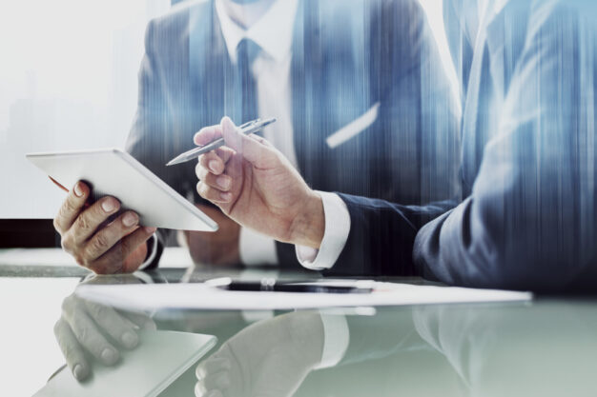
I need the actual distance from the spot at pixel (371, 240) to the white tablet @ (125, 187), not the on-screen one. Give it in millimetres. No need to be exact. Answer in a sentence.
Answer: Measured point to point, the spot at pixel (371, 240) and the white tablet @ (125, 187) are 286 mm apart.
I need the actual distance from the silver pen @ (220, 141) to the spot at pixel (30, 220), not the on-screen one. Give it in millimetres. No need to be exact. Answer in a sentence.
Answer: Measured point to point, the silver pen @ (220, 141) and the spot at pixel (30, 220) are 486 mm apart.
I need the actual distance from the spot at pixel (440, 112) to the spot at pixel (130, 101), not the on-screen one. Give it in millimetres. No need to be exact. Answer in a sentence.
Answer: Measured point to point, the spot at pixel (440, 112) and the spot at pixel (130, 101) are 439 mm apart.
